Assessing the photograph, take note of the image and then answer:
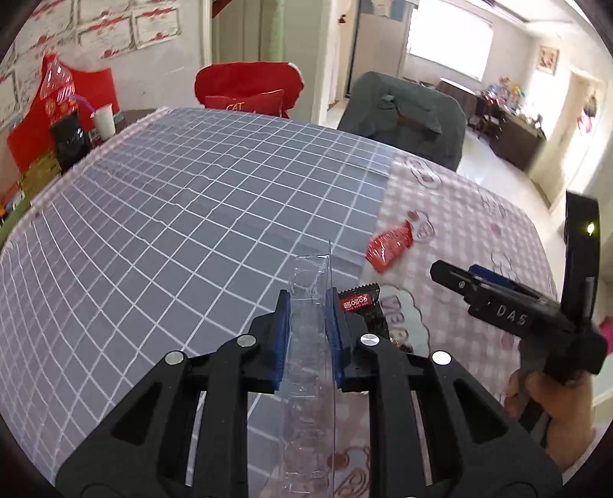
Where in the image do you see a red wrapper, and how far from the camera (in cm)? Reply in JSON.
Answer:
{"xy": [391, 245], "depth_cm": 25.6}

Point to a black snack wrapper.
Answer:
(366, 307)

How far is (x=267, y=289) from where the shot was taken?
217 millimetres

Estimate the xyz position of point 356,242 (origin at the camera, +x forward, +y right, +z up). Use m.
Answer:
(0.264, 0.055, -0.007)

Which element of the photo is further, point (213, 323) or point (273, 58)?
point (273, 58)

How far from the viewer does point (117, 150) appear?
0.388 metres

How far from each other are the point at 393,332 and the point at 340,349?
151 mm

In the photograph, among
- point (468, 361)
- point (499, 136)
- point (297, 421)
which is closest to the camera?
point (297, 421)

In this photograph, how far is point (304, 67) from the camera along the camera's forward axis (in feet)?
5.474

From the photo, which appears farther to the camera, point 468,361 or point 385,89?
point 385,89

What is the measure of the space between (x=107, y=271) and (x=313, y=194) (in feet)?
0.939

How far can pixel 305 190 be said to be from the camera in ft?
1.041

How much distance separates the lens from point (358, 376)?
0.062 metres

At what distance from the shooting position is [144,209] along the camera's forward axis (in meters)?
0.272

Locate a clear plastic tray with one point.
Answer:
[310,356]

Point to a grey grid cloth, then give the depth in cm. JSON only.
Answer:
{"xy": [172, 230], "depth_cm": 25.3}

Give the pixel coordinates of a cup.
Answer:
(104, 121)

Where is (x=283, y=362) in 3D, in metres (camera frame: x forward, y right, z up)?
(0.072, -0.008, -0.043)

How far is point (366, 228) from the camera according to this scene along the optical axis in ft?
0.917

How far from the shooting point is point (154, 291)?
0.199 meters

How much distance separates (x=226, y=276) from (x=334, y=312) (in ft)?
0.518

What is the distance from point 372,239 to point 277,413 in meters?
0.207
